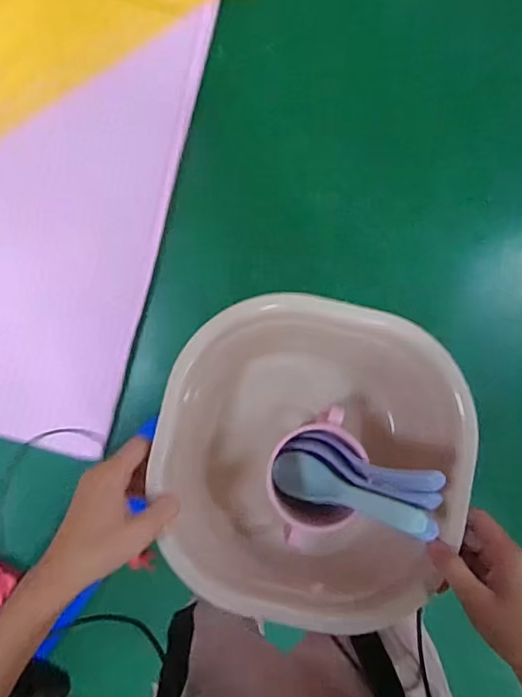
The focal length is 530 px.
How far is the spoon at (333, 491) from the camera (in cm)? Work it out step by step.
Opposite edges: (273, 464), (438, 537)
Real size parallel to the image plane: about 14.1 cm
Size in the image = sqrt((438 - 273)^2 + (537 - 464)^2) = 180 px
Depth = focal length * real size / size in the image = 530 * 14.1 / 180 = 41.5 cm
